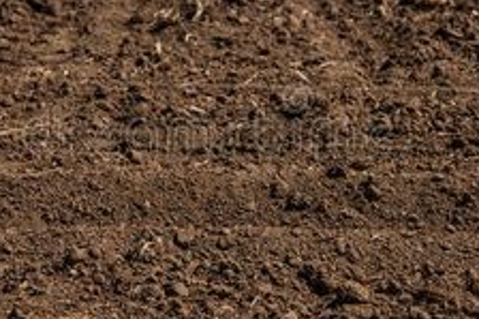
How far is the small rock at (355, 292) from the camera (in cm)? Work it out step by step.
Edges: (335, 292), (370, 292)
Physical size ≈ 13.5 cm
Size in pixels = 370 - 335 = 35 px
Focal length ≈ 820 px
Depth = focal length · physical size / size in pixels = 820 · 13.5 / 35 = 316.3 cm
